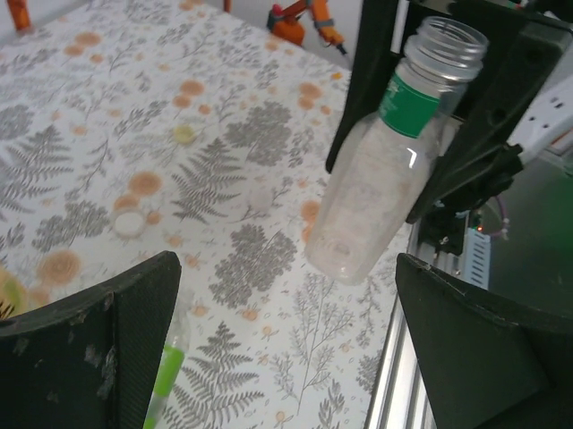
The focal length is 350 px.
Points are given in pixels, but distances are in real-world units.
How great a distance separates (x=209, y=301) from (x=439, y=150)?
0.300m

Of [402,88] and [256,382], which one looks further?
[256,382]

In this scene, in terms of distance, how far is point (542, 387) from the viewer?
6.5 cm

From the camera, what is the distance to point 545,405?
65mm

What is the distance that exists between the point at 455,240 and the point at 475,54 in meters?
0.408

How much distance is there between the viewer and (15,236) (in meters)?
0.396

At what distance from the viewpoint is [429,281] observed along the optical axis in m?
0.115

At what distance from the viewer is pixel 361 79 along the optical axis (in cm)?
22.9

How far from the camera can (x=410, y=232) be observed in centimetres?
53.9

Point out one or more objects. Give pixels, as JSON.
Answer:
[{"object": "clear bottle", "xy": [376, 179]}]

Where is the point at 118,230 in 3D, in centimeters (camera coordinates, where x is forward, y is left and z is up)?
(43.0, 20.2, -1.8)

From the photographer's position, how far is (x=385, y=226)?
0.238m

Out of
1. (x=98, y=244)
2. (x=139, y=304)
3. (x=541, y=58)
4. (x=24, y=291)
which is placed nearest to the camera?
(x=139, y=304)

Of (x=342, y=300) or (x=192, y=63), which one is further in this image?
(x=192, y=63)

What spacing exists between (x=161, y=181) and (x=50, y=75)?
0.873 ft

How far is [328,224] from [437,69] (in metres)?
0.126

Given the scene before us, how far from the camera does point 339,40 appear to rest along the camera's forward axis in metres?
0.775

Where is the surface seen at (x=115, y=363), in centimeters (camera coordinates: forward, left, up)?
(9.4, 4.5, -4.0)
